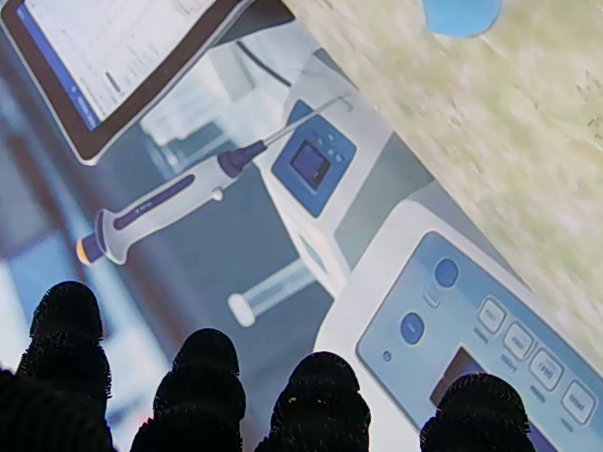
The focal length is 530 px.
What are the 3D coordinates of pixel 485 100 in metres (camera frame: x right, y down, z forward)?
(0.124, -0.089, 0.408)

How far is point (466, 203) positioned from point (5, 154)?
2.087ft

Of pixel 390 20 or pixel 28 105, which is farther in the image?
pixel 28 105

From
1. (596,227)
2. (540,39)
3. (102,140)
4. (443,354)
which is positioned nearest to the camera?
(540,39)

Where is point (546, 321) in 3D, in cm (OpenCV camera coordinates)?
(24.5, 9.8, 63.0)

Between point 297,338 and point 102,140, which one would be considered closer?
point 297,338

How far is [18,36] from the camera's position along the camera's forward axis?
2.620ft

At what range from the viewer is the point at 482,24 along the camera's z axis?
1.109 ft

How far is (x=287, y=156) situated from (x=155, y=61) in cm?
25.9

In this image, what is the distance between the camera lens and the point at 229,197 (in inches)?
27.31

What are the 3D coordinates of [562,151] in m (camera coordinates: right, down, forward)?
(0.155, -0.047, 0.368)

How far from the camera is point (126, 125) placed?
2.410ft

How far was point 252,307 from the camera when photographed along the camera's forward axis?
2.128ft

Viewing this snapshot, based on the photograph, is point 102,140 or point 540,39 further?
point 102,140

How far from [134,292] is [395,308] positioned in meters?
0.317

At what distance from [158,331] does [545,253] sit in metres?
0.419

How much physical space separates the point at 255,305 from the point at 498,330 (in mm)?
260

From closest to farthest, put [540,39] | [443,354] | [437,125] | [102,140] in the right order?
[540,39] → [437,125] → [443,354] → [102,140]

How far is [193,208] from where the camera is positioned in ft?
2.275

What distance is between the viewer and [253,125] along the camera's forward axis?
28.31 inches

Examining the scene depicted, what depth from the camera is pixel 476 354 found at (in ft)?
2.032

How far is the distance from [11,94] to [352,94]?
0.530m

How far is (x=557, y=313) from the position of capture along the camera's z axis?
58.2cm
